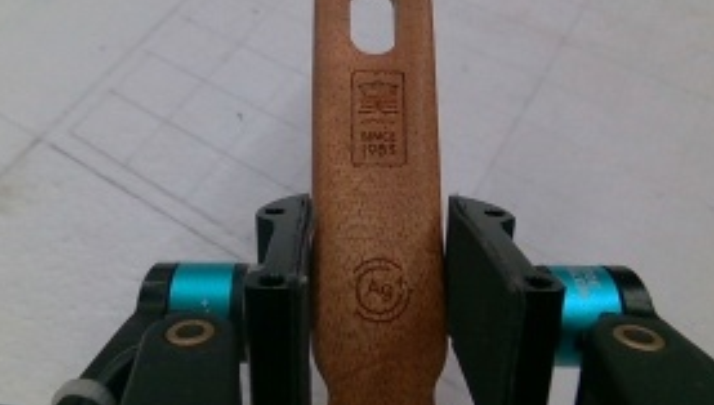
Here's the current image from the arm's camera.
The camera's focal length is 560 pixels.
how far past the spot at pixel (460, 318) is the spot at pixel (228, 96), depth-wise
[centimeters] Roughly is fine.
9
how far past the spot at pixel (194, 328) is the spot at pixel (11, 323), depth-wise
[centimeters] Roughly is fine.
7
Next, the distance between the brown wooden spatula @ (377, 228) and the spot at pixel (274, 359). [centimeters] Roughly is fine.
3
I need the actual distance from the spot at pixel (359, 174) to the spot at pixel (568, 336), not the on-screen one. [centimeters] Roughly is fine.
4
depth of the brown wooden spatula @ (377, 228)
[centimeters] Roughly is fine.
9
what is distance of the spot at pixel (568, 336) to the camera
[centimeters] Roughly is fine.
8
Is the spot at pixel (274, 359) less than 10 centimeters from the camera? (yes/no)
yes
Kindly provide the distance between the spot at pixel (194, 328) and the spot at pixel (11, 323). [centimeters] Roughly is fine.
10
